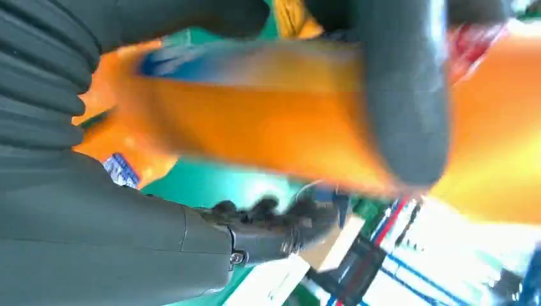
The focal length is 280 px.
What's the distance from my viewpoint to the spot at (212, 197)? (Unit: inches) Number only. 19
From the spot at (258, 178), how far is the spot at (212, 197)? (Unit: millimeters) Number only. 124
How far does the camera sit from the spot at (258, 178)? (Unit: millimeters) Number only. 583
